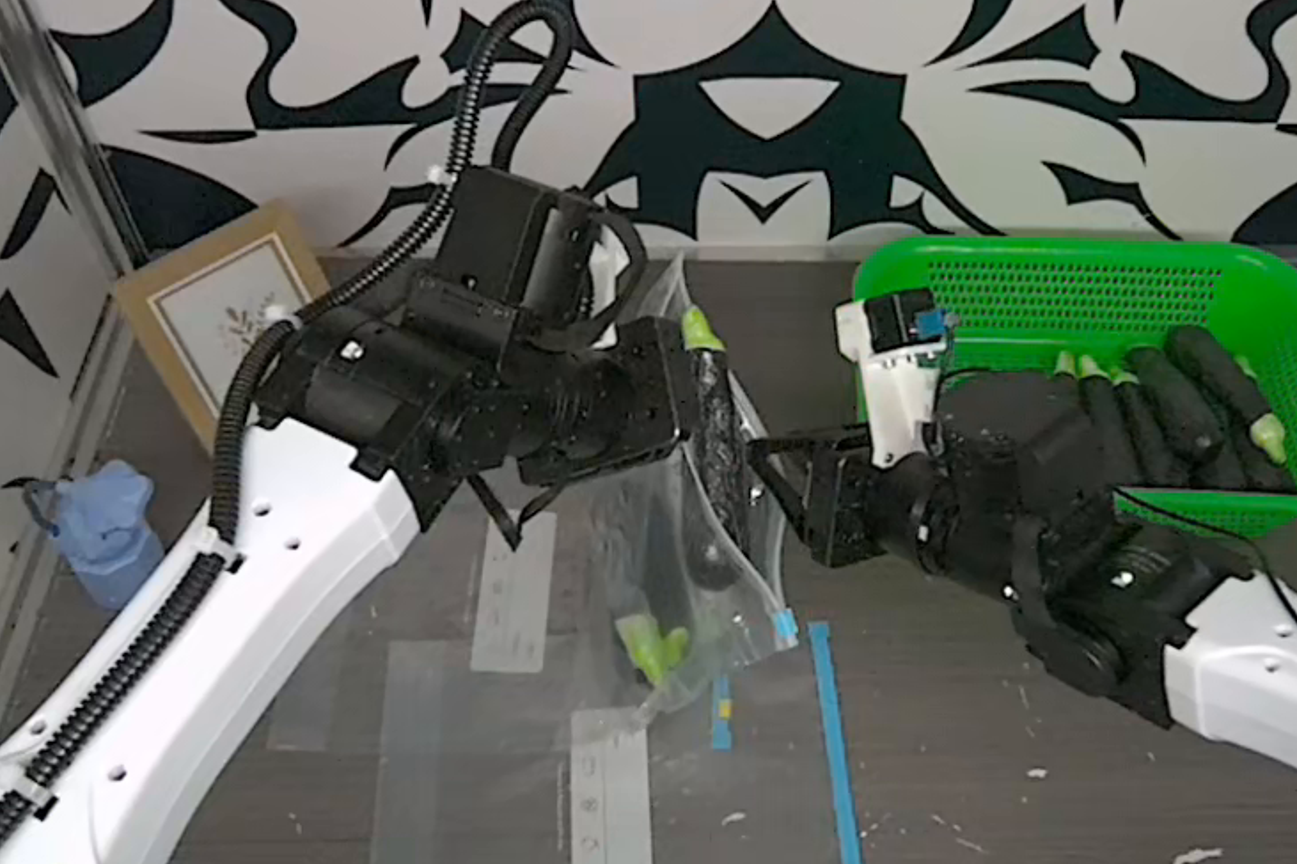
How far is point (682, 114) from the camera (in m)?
1.16
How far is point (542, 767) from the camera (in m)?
0.93
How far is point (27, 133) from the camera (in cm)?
111.7
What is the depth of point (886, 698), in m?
0.95
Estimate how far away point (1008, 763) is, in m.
0.93
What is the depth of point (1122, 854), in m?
0.89
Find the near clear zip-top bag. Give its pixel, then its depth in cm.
(552, 829), 89.7 cm
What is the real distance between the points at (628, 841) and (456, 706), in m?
0.16
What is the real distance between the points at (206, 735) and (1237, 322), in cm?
88.2
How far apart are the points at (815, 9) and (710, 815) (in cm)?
62.4
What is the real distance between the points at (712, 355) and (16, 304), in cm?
65.4
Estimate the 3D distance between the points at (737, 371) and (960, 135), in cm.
48.8
